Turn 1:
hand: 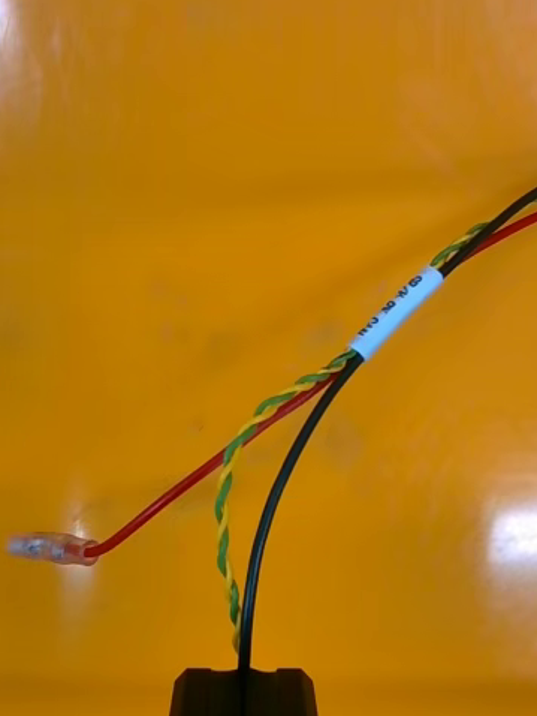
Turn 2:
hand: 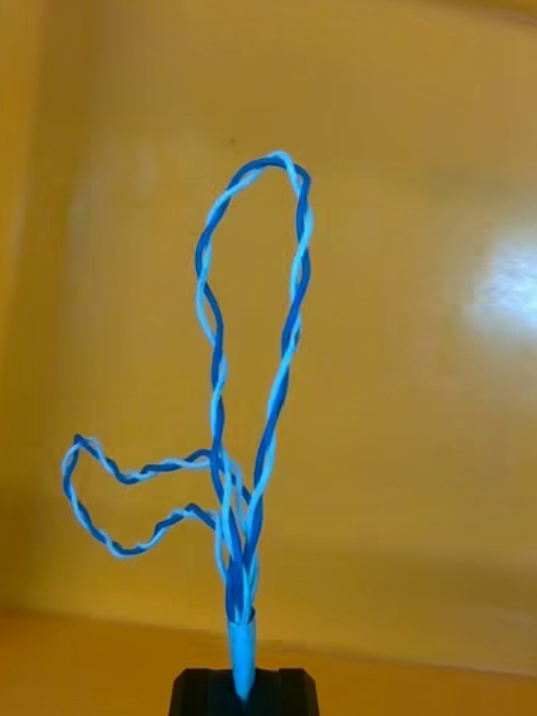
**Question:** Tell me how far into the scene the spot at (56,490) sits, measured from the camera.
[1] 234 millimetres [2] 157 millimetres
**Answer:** 1

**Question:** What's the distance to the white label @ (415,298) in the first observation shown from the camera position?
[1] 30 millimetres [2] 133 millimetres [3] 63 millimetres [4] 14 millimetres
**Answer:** 2

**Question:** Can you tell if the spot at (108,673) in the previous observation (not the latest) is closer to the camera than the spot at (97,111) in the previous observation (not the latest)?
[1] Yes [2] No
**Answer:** 2

